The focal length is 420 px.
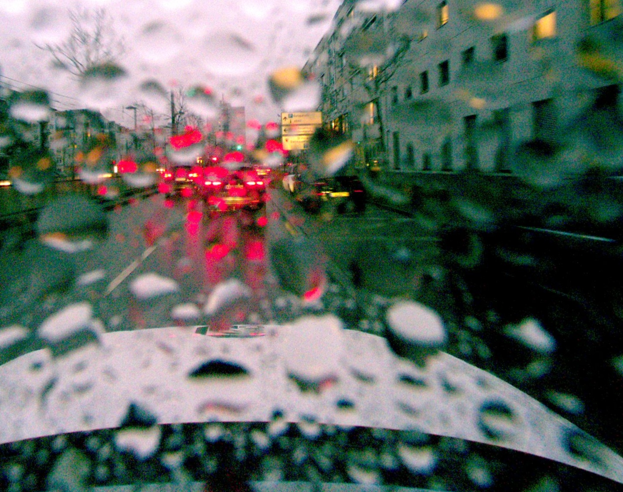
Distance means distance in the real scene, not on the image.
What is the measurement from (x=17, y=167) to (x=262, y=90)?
208 ft

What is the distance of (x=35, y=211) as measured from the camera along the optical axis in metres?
10.4

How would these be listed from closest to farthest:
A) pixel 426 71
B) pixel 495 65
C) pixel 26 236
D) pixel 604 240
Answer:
pixel 604 240
pixel 26 236
pixel 495 65
pixel 426 71

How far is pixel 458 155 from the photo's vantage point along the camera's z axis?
83.5 ft

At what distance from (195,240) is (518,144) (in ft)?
51.7

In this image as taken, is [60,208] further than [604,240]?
Yes

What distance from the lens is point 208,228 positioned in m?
11.1

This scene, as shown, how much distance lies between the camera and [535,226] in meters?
3.95

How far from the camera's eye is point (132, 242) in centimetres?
819

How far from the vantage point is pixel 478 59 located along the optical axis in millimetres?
22225

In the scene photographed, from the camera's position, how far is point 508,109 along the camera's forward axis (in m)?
20.9

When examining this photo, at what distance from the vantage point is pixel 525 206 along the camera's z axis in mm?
3946

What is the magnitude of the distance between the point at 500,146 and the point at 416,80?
10.0 m

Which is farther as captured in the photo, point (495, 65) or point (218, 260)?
point (495, 65)

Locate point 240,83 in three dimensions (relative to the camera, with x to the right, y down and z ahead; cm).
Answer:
(-467, -1053, 2640)

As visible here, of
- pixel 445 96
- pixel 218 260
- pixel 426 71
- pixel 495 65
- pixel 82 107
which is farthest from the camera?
pixel 426 71

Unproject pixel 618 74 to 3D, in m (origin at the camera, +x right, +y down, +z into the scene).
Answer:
(9.47, -5.46, 14.89)

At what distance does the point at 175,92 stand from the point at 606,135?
109ft

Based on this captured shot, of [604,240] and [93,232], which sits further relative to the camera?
[93,232]

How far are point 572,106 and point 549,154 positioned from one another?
2365 mm

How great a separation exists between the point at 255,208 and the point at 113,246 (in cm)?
439

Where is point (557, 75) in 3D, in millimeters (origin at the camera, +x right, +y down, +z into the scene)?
(9170, -6529, 17533)

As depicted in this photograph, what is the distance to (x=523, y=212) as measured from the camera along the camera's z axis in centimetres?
389
